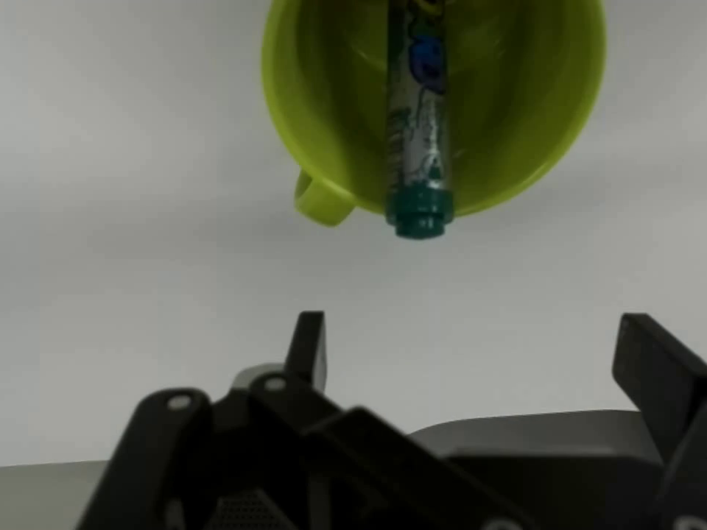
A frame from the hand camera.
How far does the camera sit from the point at [583, 153]? Estimated at 258 mm.
From this vantage point, how far off is the point at [428, 201]? 154 mm.
Could you estimate how far the cup at [525, 111] is from the camera? The depth is 171 mm.
Work out which of the marker at [417, 133] and the point at [677, 249] is closer to the camera. The marker at [417, 133] is in front.
Need the closer of the point at [96, 182] and the point at [585, 489] to the camera. I'd say the point at [585, 489].
